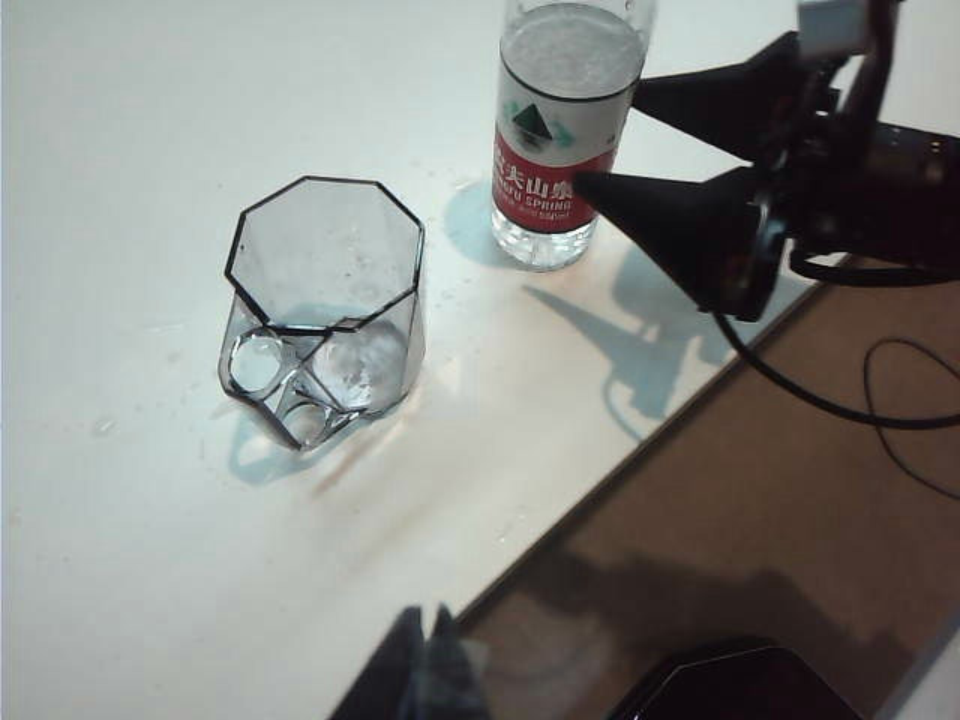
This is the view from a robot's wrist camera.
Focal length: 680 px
**Question:** Distance, please: fingertips to the bottle.
**Answer:** 27.2 cm

**Question:** Is the mug still farther away than 10 cm along the line the tool tip is pointing?
**Answer:** yes

**Question:** Checking alignment with the mug: does the arm go left or right?
**Answer:** left

